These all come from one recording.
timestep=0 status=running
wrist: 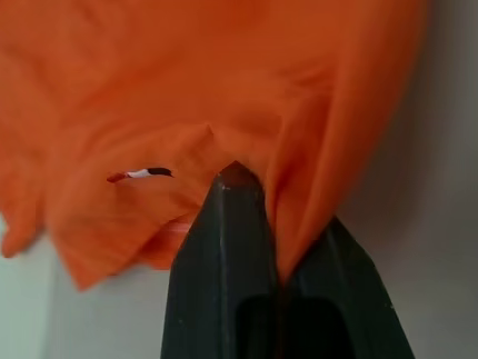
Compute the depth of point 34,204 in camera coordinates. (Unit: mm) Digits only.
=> 259
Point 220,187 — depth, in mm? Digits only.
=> 75
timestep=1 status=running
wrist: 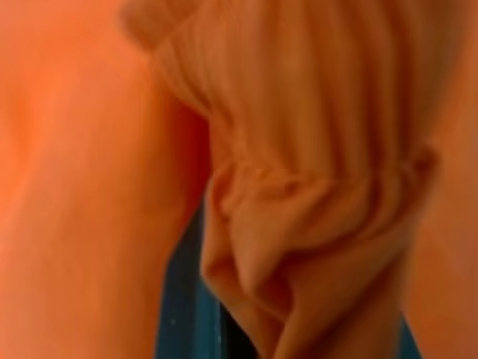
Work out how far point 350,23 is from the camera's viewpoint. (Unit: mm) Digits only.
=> 74
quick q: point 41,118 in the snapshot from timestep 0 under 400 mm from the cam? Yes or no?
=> Yes.
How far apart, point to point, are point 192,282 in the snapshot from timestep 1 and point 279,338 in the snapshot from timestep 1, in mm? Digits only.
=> 16
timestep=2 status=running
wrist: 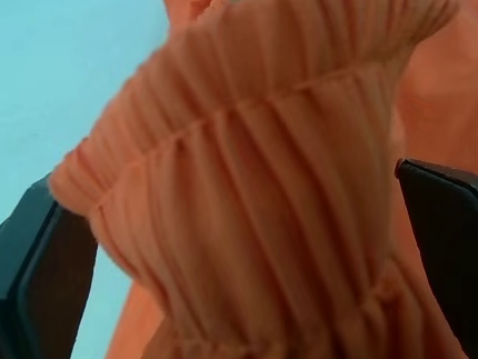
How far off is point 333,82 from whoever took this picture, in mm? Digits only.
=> 62
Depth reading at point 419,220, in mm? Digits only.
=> 96
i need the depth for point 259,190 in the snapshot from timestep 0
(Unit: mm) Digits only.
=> 75
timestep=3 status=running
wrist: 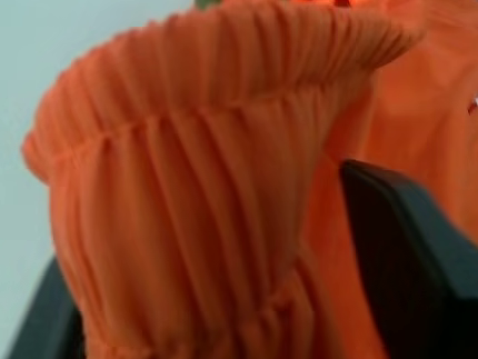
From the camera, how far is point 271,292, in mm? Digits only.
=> 67
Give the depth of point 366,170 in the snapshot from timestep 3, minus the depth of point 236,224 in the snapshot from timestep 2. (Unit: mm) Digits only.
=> 29
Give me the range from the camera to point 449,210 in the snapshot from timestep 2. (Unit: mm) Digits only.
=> 86
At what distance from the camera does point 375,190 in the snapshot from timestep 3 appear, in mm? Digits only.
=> 82
